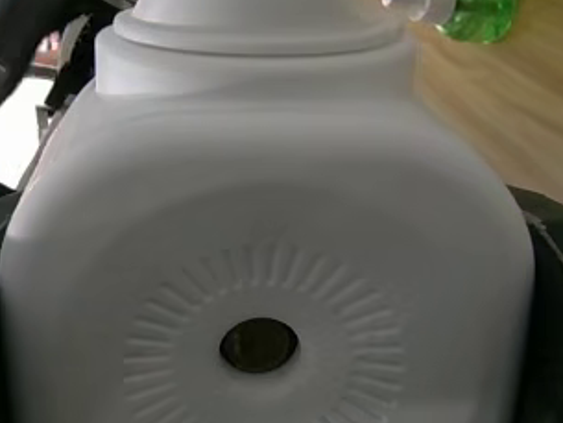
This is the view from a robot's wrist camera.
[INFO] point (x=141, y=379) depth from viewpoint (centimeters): 7.7
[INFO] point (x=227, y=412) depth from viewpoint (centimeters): 8.0
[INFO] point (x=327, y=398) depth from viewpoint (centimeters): 8.1
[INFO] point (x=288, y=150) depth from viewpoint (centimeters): 6.8
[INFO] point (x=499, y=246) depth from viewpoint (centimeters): 7.6
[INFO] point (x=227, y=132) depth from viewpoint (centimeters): 6.8
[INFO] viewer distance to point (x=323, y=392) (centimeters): 8.1
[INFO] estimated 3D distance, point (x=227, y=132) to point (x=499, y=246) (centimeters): 3.0
